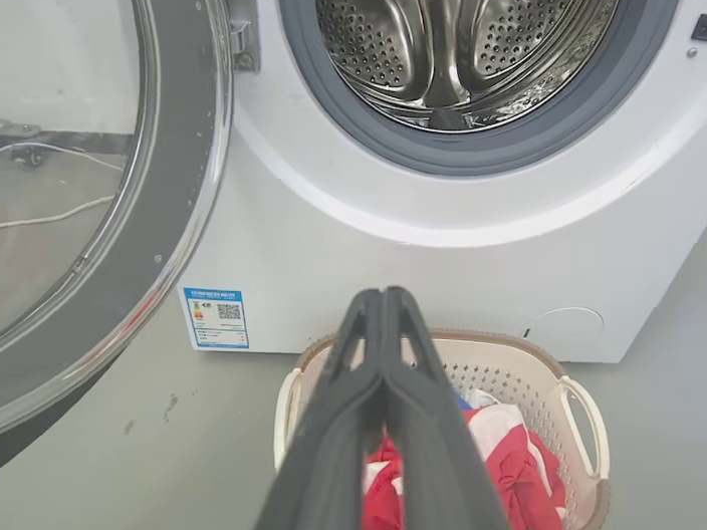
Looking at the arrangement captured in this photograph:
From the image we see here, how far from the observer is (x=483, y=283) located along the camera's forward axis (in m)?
0.589

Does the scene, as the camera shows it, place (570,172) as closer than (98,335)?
No

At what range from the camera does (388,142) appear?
0.498 metres

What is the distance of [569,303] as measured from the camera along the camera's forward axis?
1.996 feet

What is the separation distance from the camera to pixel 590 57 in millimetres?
466

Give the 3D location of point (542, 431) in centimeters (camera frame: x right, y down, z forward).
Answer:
(21.3, 18.9, 53.7)

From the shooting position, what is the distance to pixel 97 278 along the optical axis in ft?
1.102

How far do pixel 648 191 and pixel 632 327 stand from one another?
0.226 m

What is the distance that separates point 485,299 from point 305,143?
290 millimetres

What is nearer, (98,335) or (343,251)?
(98,335)

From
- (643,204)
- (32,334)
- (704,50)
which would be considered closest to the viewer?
(32,334)

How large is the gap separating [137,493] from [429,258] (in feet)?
1.381

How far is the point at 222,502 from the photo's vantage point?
1.845 feet

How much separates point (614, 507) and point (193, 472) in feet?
1.645

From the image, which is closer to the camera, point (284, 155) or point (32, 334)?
point (32, 334)

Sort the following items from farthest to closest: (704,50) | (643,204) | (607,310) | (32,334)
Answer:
(607,310)
(643,204)
(704,50)
(32,334)

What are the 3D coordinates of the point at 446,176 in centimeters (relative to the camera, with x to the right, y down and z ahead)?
(9.8, -9.4, 51.6)

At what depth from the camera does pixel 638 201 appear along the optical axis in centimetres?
50.2

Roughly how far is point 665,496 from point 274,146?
0.621 metres

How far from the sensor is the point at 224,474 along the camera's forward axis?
23.08 inches

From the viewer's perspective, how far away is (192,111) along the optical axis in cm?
34.6

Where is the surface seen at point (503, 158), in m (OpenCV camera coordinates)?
(0.155, -0.111, 0.499)

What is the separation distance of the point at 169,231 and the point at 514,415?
13.86 inches
